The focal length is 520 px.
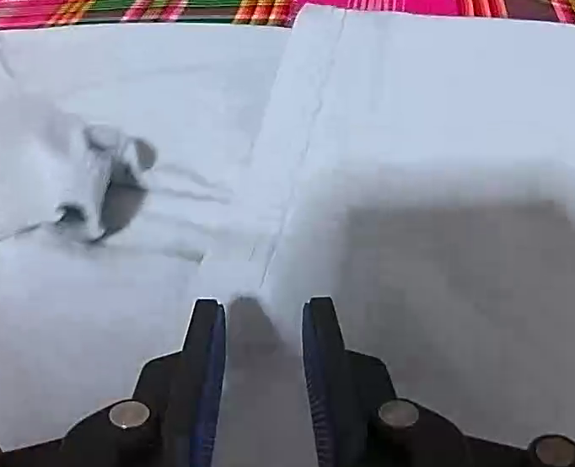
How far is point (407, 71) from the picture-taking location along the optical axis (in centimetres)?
20.7

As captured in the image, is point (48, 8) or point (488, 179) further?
point (48, 8)

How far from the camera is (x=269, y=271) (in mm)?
167

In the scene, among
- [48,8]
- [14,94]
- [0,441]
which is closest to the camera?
[0,441]

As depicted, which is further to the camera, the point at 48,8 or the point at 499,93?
the point at 48,8

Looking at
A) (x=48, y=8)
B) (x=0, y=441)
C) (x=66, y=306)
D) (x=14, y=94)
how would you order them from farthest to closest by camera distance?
(x=48, y=8) > (x=14, y=94) > (x=66, y=306) > (x=0, y=441)

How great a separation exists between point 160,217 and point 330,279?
67mm

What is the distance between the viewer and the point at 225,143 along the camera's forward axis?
0.688 ft

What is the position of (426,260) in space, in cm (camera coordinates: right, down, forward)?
(4.5, 0.9, 16.6)

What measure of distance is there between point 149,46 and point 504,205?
19.6 centimetres

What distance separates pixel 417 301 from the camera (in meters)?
0.158

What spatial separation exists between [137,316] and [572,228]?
0.502 ft

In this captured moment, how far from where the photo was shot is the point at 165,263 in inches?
6.91

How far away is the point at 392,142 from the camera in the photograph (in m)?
0.192

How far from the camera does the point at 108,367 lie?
0.155 m

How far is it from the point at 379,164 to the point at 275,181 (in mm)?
39

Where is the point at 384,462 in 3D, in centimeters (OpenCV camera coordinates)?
(1.6, 3.7, 7.8)

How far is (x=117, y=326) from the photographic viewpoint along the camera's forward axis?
163 millimetres

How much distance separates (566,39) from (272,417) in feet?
0.671

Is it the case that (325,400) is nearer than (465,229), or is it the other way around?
(325,400)

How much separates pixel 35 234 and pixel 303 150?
10.8cm

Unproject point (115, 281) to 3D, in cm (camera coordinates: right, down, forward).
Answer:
(-5.9, 1.7, 17.2)

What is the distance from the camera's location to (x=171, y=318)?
0.164 meters
